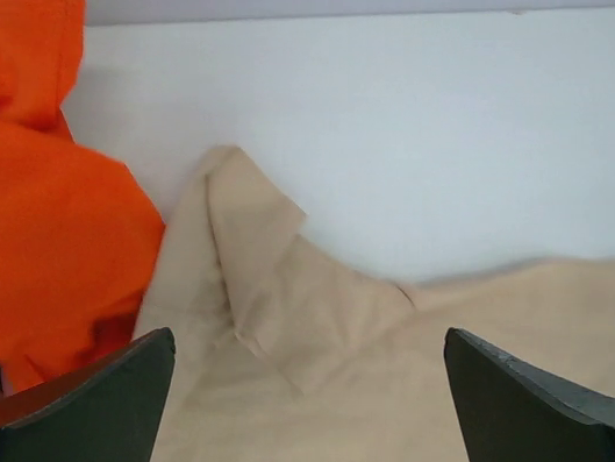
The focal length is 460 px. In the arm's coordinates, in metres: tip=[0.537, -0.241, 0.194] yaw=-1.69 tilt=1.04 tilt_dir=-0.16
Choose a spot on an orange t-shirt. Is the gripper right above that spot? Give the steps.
Orange t-shirt: pixel (20, 210)
Going straight down, the gripper lands at: (284, 348)
Error right in the image ≈ -0.129 m
Error up in the image ≈ 0.063 m
Image right, in the arm's axes = (cos(yaw), sin(yaw)) = (cos(-1.69), sin(-1.69)) = (-0.119, -0.993)
Image up, in the arm's axes = (-sin(yaw), cos(yaw)) = (0.993, -0.119)
Move = error right × image right + error up × image up = -0.129 × (-0.119, -0.993) + 0.063 × (0.993, -0.119) = (0.078, 0.121) m
Target = tip + move = (0.537, -0.241) + (0.078, 0.121) = (0.615, -0.120) m
Distance to move = √(0.078² + 0.121²) = 0.144 m
Lined up (within 0.02 m)? 0.144 ≥ 0.02, so no
